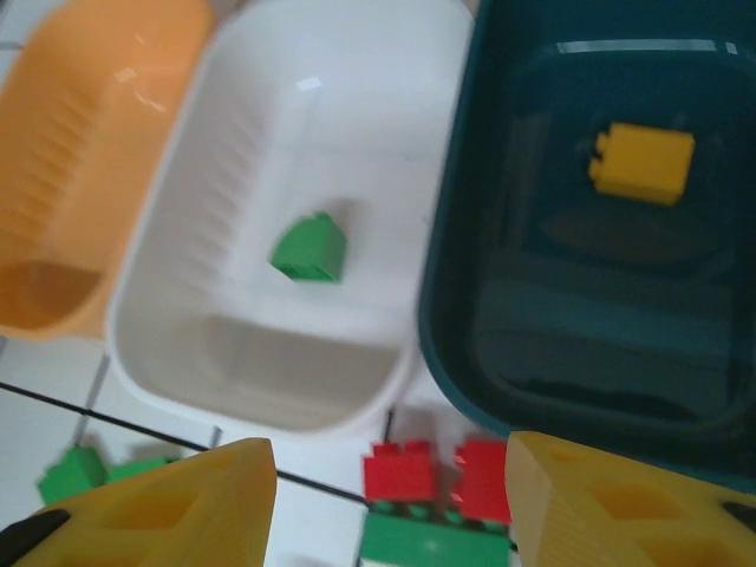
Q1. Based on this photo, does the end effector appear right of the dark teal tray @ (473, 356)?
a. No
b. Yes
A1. a. No

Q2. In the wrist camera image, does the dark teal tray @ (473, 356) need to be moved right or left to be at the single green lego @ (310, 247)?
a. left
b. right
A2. a. left

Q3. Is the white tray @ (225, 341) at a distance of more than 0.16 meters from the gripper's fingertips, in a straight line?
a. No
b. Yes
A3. b. Yes

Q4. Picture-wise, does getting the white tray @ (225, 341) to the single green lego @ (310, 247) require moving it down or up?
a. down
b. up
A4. b. up

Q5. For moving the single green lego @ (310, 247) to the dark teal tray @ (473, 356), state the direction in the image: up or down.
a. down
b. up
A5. a. down

